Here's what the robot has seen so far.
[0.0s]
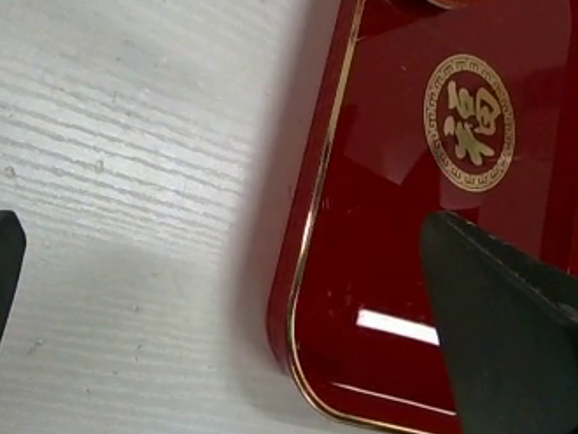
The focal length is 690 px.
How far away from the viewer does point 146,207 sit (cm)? roughly 19.5 centimeters
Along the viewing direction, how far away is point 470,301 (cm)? roughly 12.0 centimeters
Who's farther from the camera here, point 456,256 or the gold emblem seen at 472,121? the gold emblem seen at 472,121
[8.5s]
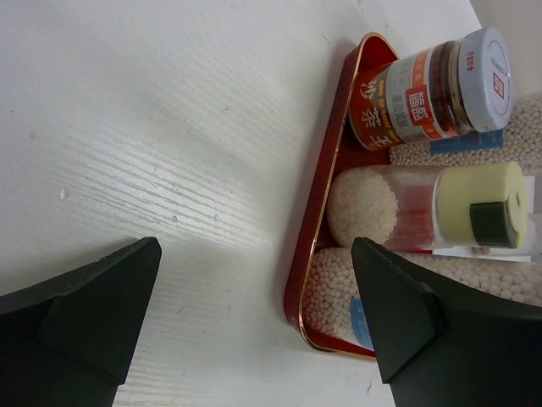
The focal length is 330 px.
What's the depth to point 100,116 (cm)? roughly 14.3 centimeters
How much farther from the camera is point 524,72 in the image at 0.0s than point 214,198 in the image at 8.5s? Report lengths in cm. 12.1 centimeters
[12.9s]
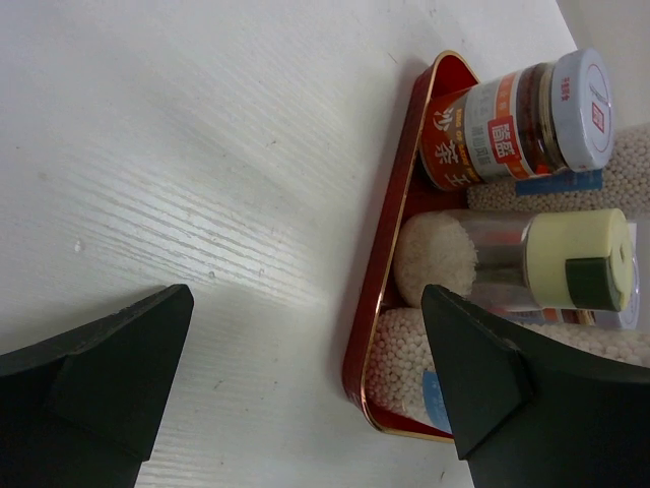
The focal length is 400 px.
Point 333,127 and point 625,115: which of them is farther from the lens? point 625,115
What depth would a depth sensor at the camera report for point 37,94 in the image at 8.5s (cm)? roughly 12.9 centimeters
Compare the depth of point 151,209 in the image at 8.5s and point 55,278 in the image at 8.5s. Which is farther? point 151,209 in the image at 8.5s
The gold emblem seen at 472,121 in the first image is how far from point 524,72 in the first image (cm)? roughly 4.5 centimeters
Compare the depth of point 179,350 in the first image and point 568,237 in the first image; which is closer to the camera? point 179,350 in the first image
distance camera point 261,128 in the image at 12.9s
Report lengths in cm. roughly 18.2 centimeters
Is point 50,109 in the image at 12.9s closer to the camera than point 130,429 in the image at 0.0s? yes
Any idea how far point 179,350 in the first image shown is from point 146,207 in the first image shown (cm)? roughly 4.3 centimeters
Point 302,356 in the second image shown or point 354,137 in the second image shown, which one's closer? point 302,356 in the second image shown
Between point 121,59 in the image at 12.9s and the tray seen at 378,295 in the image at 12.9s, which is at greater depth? the tray seen at 378,295 in the image at 12.9s
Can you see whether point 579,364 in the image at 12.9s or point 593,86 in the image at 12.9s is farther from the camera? point 593,86 in the image at 12.9s
